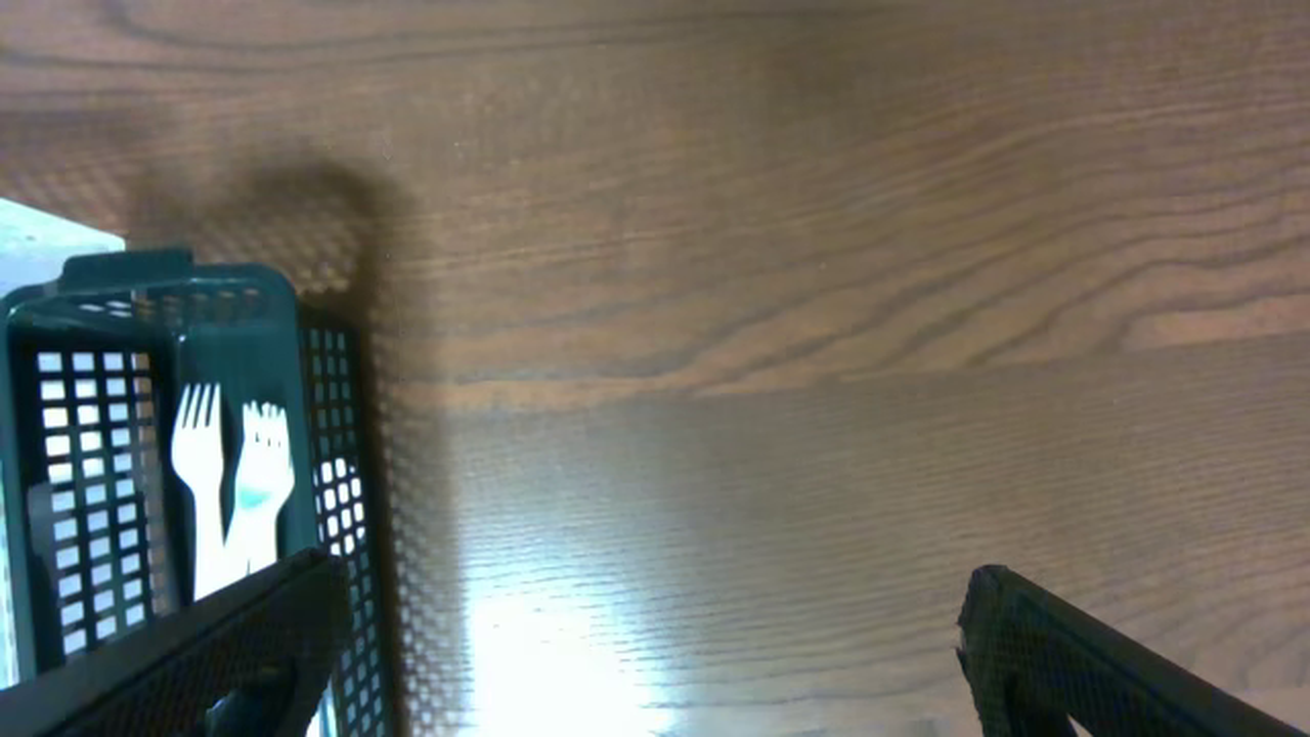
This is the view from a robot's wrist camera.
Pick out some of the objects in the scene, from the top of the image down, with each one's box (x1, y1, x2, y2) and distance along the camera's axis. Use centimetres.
- black plastic basket: [0, 250, 395, 735], 31.1 cm
- white plastic fork: [172, 385, 229, 602], 34.8 cm
- white plastic fork: [225, 403, 295, 577], 34.3 cm

